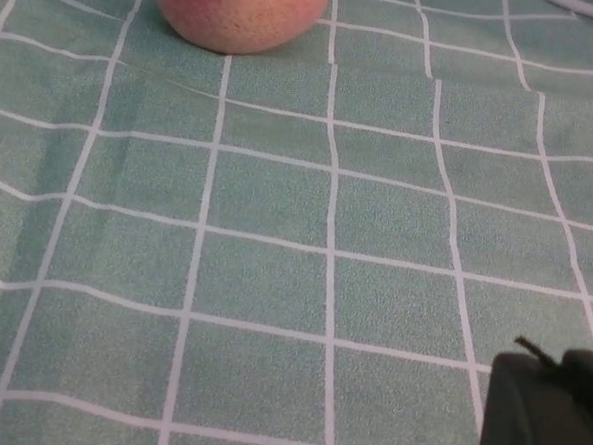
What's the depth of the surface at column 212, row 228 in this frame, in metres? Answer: 0.267 m
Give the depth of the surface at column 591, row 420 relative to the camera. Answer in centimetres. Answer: 9.9 cm
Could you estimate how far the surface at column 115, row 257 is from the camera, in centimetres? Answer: 24.7 cm
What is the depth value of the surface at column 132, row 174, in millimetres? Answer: 275 mm
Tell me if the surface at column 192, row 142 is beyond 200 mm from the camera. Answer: yes
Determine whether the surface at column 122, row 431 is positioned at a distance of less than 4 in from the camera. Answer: no
